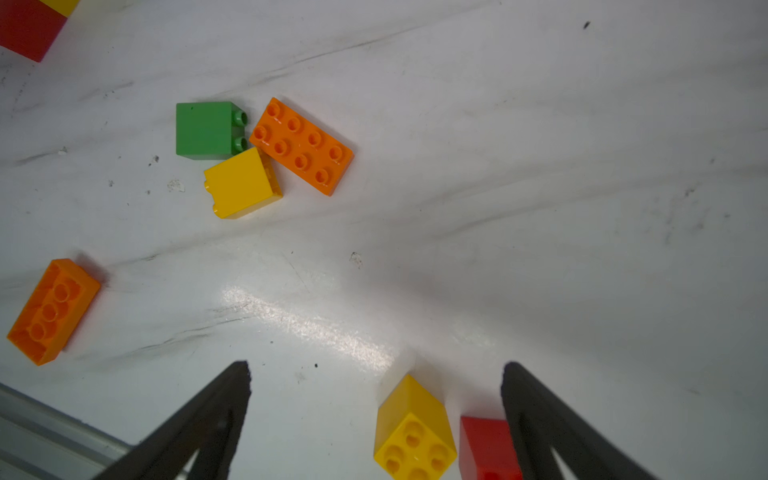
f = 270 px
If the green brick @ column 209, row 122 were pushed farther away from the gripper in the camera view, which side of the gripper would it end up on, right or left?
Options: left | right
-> left
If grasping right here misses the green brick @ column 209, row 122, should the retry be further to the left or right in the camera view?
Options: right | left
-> left
